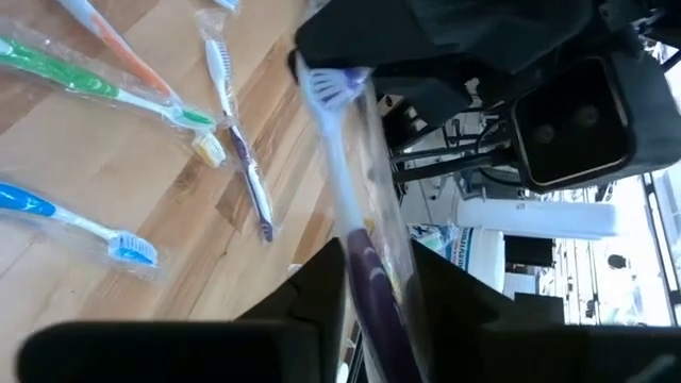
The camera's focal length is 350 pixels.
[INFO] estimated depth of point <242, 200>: 0.315 metres
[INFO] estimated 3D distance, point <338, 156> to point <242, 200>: 0.238 metres
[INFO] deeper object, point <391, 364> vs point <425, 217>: point <425, 217>
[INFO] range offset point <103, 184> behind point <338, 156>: 0.112 metres
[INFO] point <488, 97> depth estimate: 0.153 metres
